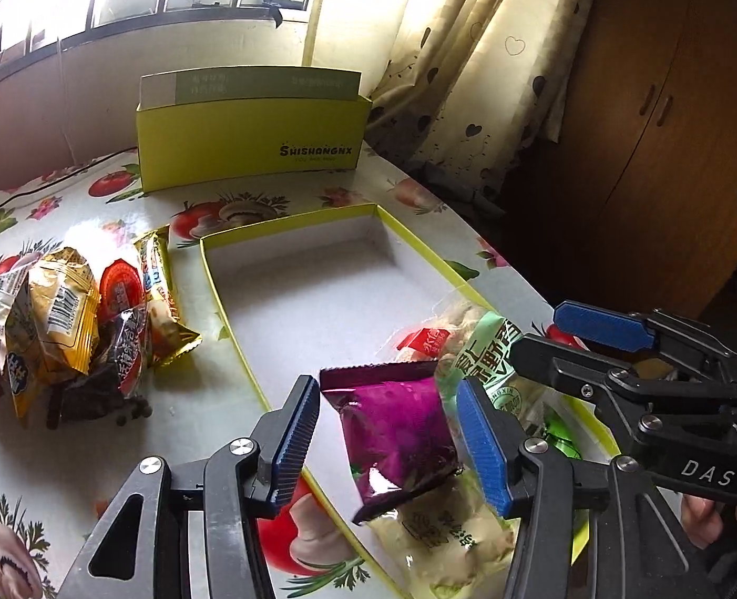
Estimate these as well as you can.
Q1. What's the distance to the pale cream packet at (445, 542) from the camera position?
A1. 0.110 m

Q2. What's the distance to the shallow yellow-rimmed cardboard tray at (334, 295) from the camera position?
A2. 0.229 m

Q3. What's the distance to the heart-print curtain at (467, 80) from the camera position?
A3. 0.620 m

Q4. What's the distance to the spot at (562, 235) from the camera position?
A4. 0.795 m

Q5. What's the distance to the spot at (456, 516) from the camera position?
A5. 0.118 m

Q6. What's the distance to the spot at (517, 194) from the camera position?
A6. 0.873 m

